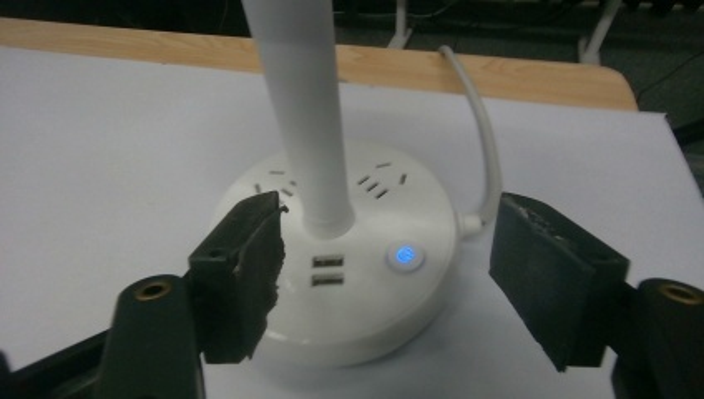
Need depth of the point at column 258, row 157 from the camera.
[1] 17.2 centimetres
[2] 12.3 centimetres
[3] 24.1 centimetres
3
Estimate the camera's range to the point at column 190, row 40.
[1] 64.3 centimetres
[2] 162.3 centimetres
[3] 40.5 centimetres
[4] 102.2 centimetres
3
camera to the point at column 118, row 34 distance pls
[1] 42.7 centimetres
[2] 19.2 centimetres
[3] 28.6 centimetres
1
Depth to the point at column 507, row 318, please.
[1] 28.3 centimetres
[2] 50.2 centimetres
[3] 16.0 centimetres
3
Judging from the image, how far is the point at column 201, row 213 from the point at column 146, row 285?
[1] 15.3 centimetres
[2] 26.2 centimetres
1
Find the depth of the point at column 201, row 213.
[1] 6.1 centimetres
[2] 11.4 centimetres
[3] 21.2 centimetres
3
